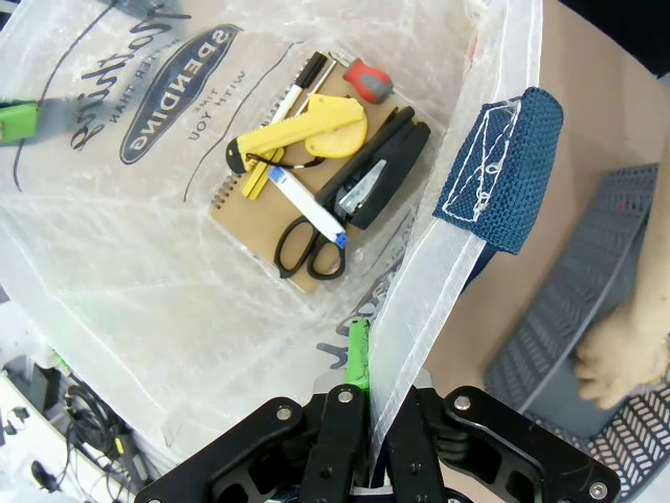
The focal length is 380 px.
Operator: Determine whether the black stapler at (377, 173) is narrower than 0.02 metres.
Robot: no
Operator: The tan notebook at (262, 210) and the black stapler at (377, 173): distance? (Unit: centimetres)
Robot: roughly 9 centimetres
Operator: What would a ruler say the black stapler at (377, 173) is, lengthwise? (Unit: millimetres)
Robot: roughly 78 millimetres
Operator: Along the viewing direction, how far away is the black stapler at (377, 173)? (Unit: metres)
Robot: roughly 0.24 metres
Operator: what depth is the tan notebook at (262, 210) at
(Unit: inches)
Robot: roughly 11 inches
